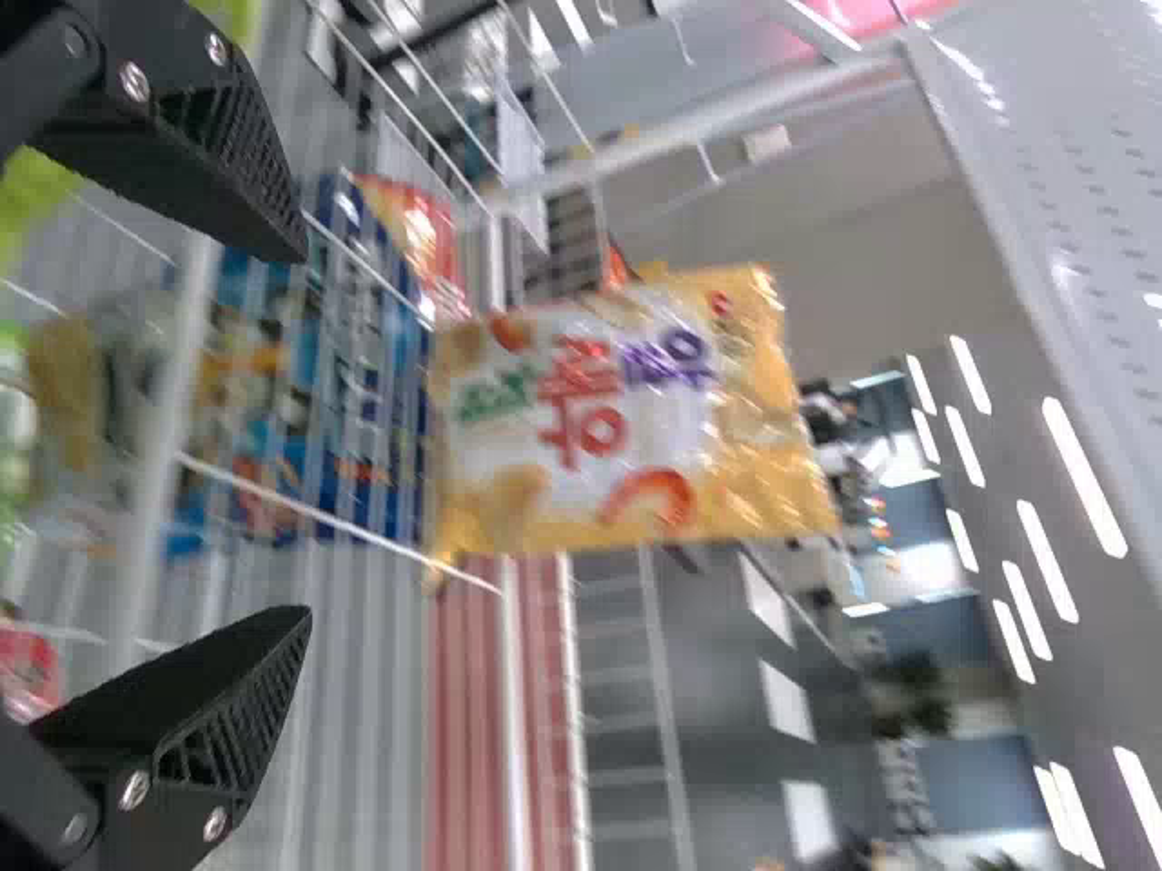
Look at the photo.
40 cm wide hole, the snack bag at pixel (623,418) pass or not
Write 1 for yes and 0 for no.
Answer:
1
